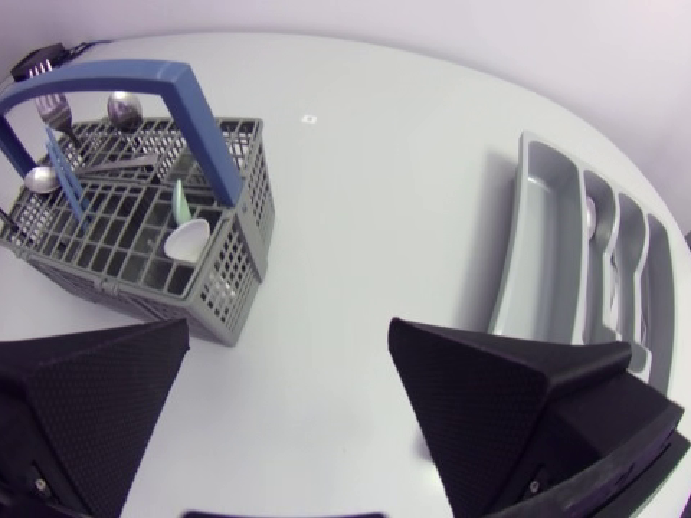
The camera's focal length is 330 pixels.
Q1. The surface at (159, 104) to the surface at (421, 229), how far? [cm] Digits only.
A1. 43.3

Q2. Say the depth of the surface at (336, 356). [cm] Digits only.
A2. 26.3

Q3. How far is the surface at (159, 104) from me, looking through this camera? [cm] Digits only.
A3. 41.3

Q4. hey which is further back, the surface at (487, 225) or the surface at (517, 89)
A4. surface at (517, 89)

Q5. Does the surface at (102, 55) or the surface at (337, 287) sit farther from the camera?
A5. surface at (102, 55)

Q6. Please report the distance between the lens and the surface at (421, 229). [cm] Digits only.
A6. 32.6

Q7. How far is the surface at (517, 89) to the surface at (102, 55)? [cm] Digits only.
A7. 94.6

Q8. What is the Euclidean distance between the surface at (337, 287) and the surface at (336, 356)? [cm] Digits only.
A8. 6.2

